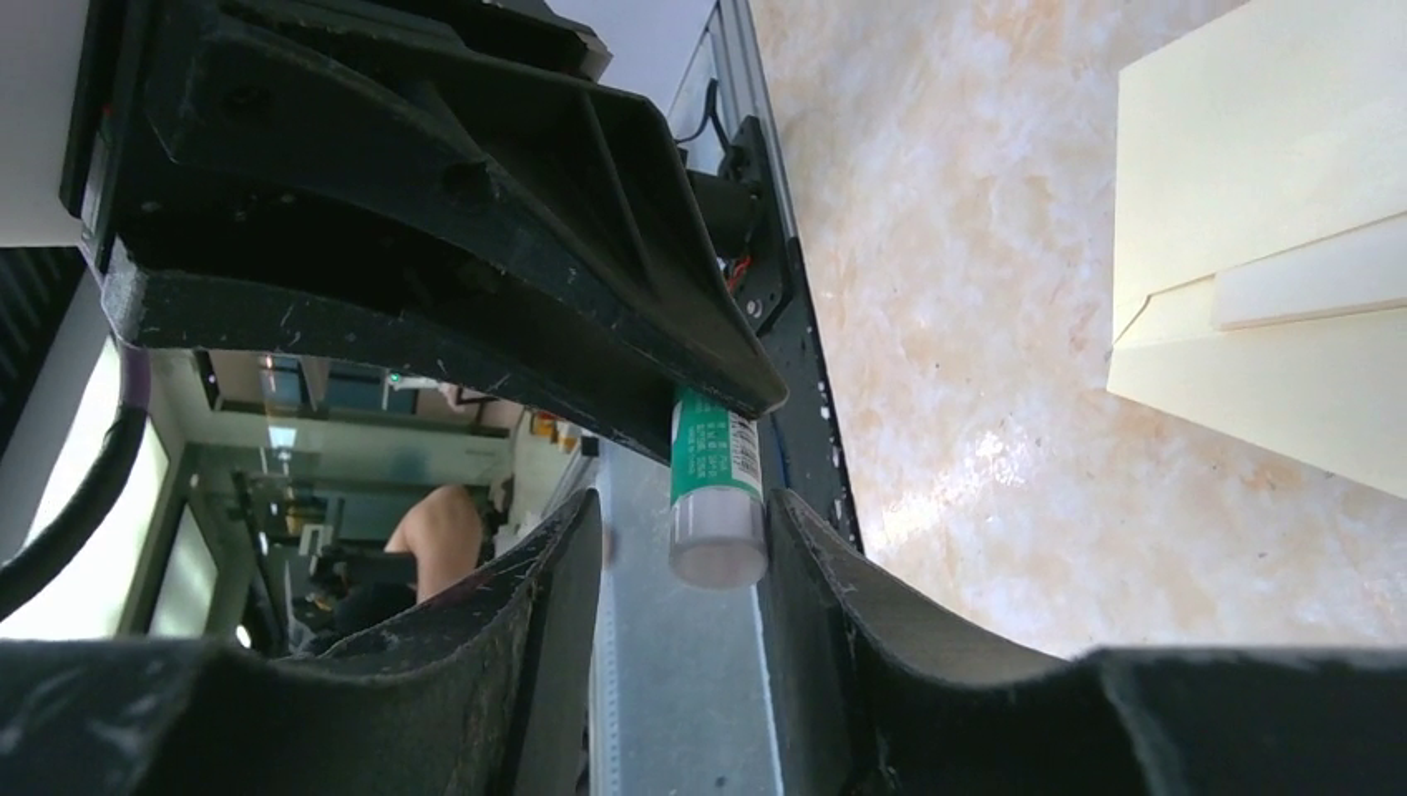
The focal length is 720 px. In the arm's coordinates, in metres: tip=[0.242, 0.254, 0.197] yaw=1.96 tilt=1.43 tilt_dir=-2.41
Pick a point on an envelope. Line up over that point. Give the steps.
Envelope: pixel (1263, 106)
Going straight down, the gripper lands at: (684, 501)
Offset right in the image ≈ 0.042 m
Offset up in the image ≈ 0.136 m
Image right, in the arm's axes = (cos(yaw), sin(yaw)) = (cos(1.96), sin(1.96)) = (-0.379, 0.925)
Image up, in the arm's axes = (-sin(yaw), cos(yaw)) = (-0.925, -0.379)
Move = offset right * image right + offset up * image up = 0.042 * (-0.379, 0.925) + 0.136 * (-0.925, -0.379) = (-0.142, -0.013) m
New position = tip + move = (0.242, 0.254) + (-0.142, -0.013) = (0.100, 0.241) m
Length of the move = sqrt((-0.142)^2 + (-0.013)^2) = 0.143 m
Lined up before the move (within 0.02 m)? 0.143 >= 0.02, so no
